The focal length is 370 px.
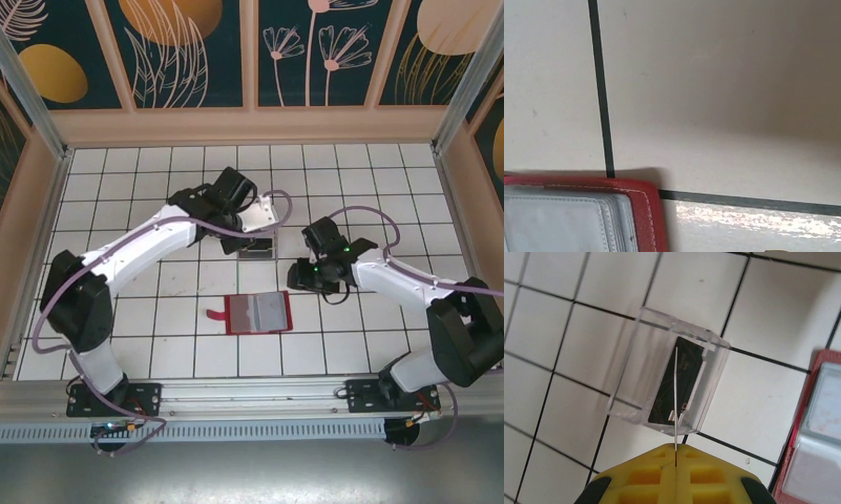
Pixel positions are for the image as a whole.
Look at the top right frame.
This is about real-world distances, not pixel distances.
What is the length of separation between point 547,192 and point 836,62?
0.125 m

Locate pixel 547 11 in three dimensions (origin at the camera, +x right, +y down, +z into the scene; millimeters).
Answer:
(-50, -46, 147)

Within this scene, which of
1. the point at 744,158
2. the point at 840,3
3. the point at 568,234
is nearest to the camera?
the point at 840,3

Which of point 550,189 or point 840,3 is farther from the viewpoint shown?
point 550,189

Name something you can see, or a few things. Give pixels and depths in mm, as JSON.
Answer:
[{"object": "white tiled table", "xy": [753, 78], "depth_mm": 123}]

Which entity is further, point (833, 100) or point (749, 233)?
point (749, 233)

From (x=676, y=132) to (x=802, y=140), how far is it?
1.78 inches

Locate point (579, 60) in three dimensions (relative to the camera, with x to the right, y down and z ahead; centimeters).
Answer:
(-3.7, -2.6, 14.7)

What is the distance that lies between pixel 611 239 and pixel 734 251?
4.9cm

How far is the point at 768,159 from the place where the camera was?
0.418ft

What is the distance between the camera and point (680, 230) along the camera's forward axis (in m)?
0.147

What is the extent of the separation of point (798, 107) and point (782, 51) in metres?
0.019

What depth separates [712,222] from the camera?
0.141 metres

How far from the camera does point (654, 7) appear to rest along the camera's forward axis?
0.131m

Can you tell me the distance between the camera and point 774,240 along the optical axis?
0.436ft

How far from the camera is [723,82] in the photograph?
12.7 centimetres

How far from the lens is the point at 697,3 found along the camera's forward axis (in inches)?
4.91

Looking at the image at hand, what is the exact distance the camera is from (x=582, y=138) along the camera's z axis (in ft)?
0.509
